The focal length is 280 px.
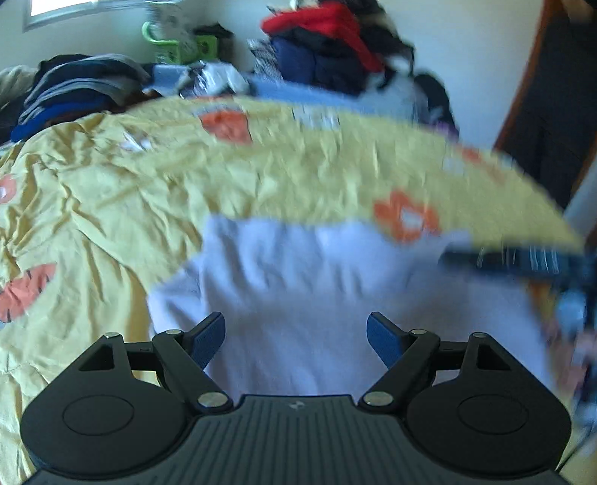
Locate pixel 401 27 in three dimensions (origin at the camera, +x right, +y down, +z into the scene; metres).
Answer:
(0.712, -1.488, 1.433)

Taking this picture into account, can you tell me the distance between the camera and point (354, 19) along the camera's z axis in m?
1.129

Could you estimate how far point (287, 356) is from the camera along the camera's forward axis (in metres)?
0.177

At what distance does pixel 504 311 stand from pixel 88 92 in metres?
0.708

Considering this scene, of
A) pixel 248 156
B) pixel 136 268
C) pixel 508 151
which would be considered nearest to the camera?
pixel 136 268

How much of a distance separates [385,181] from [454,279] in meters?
0.177

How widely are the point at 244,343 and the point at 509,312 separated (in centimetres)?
25.9

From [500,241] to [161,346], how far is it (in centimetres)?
43.6

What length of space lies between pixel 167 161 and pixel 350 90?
1.313 meters

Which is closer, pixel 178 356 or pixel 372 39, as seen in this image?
pixel 178 356

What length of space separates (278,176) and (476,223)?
0.297 m

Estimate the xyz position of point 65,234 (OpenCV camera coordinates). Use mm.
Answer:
(-232, -10, 211)

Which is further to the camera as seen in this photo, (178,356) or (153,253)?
(153,253)

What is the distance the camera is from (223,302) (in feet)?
0.621

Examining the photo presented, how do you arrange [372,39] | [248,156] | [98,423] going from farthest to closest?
[372,39], [248,156], [98,423]

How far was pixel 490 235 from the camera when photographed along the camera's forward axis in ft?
1.140

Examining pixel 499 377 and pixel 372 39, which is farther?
pixel 372 39

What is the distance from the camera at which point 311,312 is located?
0.207m

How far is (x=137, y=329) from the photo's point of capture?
170 mm

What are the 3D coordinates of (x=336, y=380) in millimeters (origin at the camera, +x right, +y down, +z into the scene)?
(25, 91, 170)

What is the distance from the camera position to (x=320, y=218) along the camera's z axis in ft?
0.965

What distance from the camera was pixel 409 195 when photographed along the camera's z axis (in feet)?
1.196

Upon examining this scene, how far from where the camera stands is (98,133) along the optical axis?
359 millimetres
